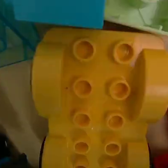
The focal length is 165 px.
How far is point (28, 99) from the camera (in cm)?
10.1
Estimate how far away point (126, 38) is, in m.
0.069
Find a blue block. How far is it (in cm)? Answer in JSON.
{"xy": [60, 11], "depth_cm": 5.7}
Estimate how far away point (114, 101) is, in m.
0.078
